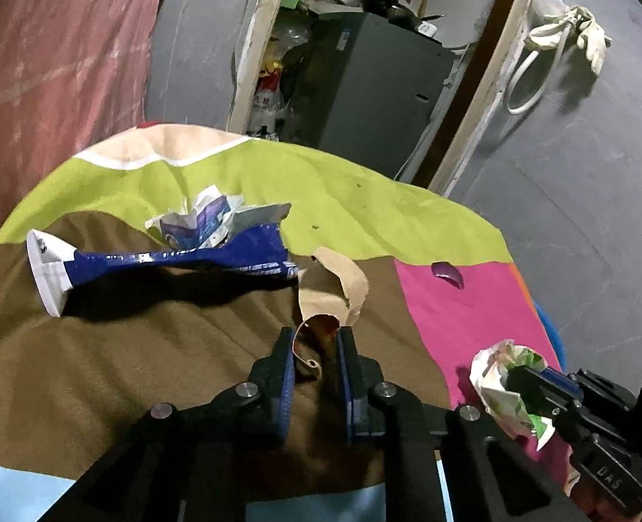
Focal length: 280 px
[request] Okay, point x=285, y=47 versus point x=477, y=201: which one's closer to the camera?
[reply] Point x=477, y=201.
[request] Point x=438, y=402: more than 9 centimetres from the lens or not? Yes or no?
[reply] Yes.
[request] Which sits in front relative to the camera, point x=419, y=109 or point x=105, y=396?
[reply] Point x=105, y=396.
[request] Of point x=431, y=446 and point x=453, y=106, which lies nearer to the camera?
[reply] Point x=431, y=446.
